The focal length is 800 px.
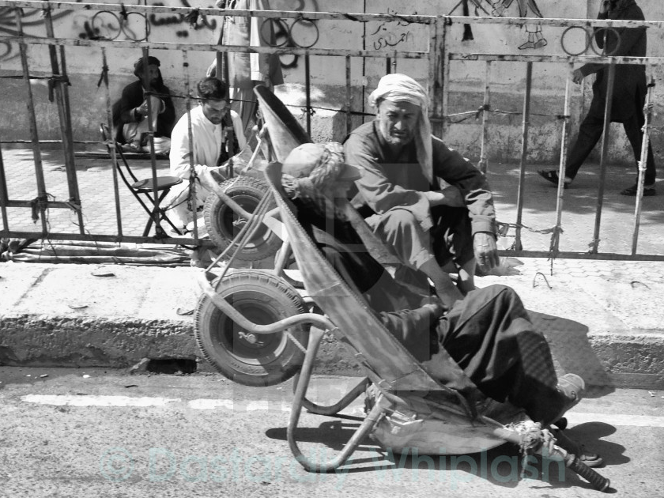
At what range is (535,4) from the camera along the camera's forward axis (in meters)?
8.52

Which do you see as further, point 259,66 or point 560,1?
point 560,1

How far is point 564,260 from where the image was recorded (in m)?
5.51

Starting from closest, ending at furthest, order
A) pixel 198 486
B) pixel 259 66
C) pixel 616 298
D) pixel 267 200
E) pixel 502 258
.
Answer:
1. pixel 198 486
2. pixel 267 200
3. pixel 616 298
4. pixel 502 258
5. pixel 259 66

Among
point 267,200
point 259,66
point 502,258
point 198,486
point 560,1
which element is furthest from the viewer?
point 560,1

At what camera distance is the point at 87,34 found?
890cm

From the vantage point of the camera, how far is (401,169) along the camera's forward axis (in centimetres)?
360

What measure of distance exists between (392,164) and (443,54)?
2.97 ft

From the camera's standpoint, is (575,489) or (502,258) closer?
(575,489)

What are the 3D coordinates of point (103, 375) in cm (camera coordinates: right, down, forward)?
(-109, 60, 379)

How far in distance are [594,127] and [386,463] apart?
196 inches

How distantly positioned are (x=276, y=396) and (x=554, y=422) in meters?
1.23

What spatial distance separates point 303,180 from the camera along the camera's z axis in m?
2.97

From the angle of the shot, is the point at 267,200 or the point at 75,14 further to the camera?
the point at 75,14

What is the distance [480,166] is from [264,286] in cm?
164

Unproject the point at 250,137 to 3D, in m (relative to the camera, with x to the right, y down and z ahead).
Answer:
(-0.58, -0.80, 5.65)

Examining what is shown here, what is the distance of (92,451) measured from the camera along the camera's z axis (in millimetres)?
3051

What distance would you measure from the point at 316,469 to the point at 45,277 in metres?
2.05

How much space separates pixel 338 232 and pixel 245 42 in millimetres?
4361

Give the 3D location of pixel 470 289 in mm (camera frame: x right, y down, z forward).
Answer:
(633, 186, 3631)

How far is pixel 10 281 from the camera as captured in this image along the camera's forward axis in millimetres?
4152

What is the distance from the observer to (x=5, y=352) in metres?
3.81

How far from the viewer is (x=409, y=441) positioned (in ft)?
9.74
